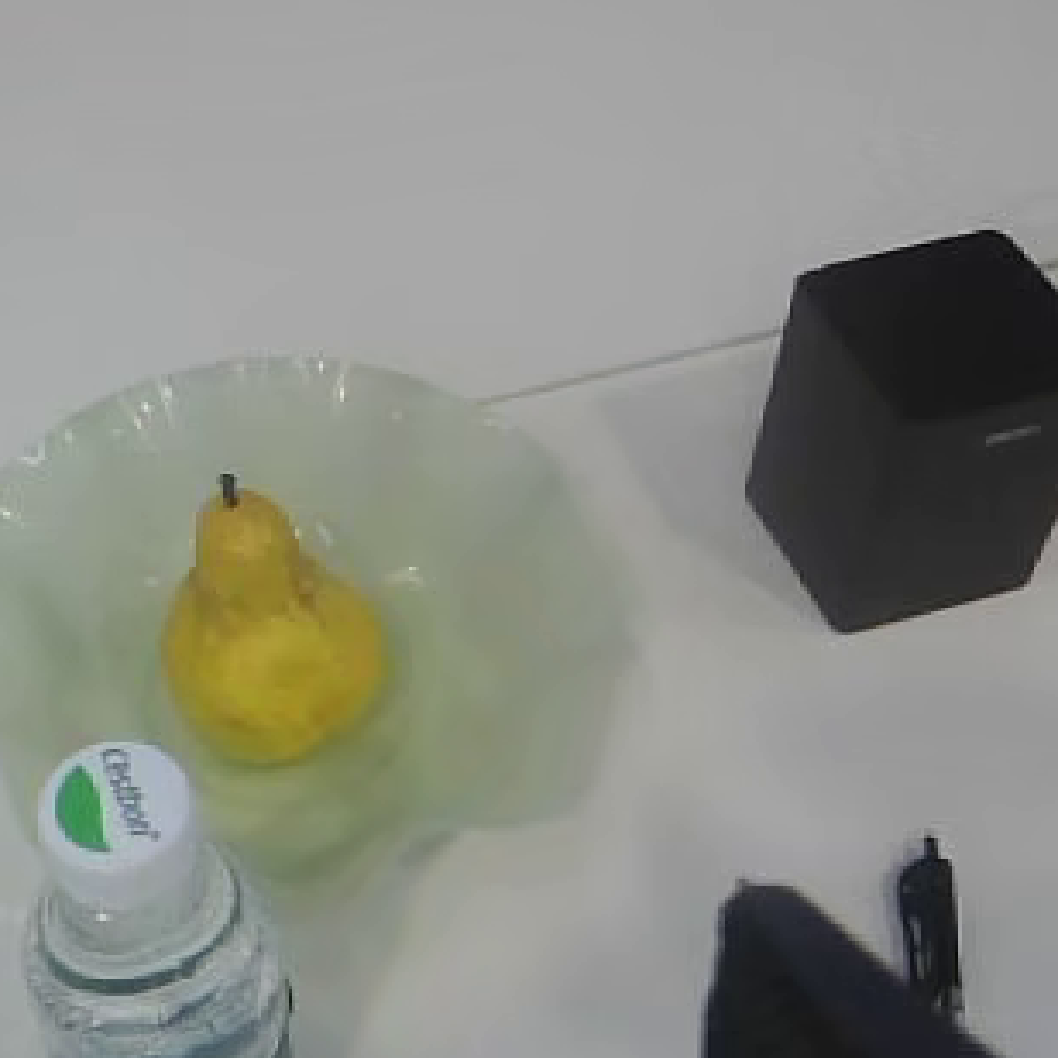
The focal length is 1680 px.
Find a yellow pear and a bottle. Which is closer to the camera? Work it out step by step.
Yellow pear: pixel (273, 640), depth ≈ 51.0 cm
Bottle: pixel (149, 949), depth ≈ 35.2 cm
Compare the depths: 35.2 < 51.0
Closer: bottle
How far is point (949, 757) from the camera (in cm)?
54.7
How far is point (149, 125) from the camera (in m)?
0.785
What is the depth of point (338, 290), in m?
0.705
